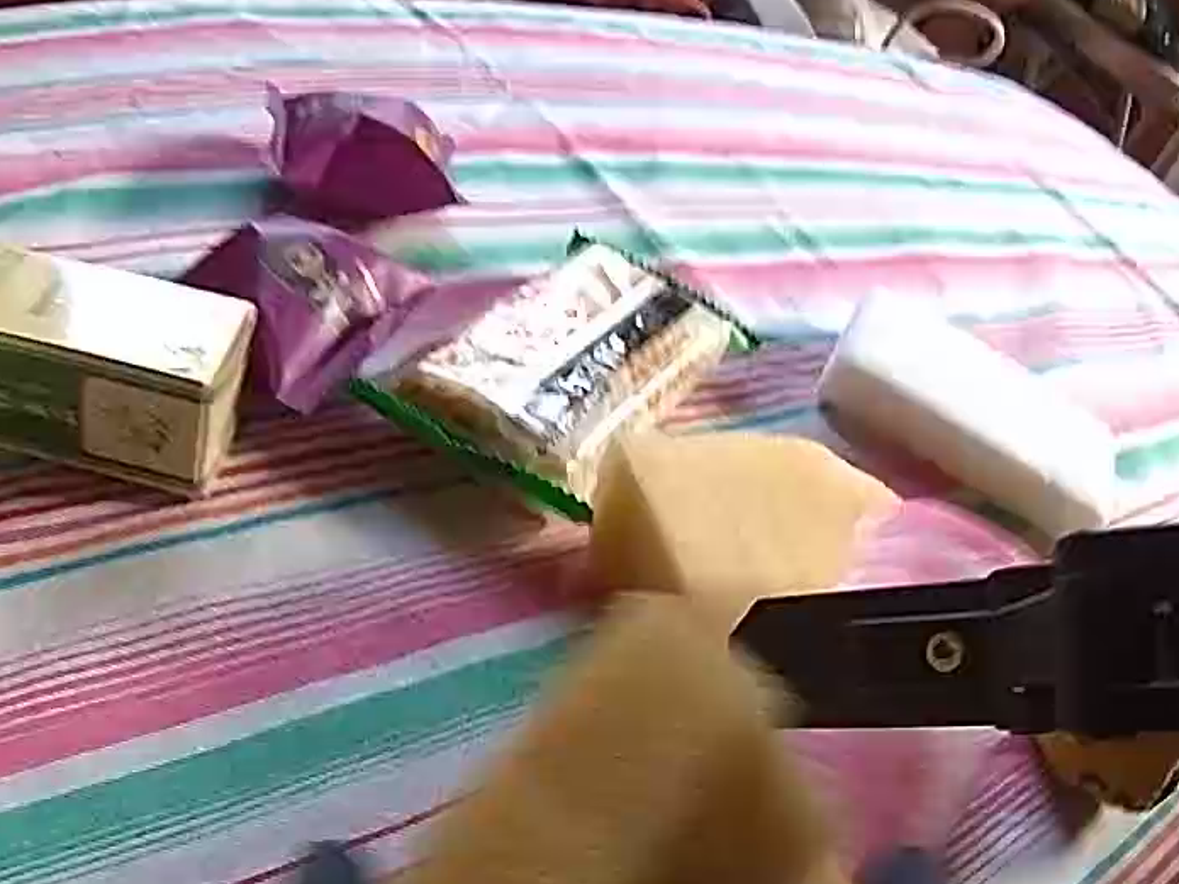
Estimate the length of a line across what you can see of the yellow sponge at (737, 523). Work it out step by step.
True span ≈ 5.1 cm
Endpoints: (604, 476), (849, 563)
Span in pixels = √((849 - 604)² + (563 - 476)²) = 260 px
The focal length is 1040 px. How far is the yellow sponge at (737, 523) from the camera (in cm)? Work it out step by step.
Depth = focal length × true span / span in pixels = 1040 × 5.1 / 260 = 20.4 cm
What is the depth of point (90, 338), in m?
0.176
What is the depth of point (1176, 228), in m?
0.609
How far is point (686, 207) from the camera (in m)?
0.357
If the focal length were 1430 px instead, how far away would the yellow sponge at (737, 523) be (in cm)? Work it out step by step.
Depth = focal length × true span / span in pixels = 1430 × 5.1 / 260 = 28.0 cm
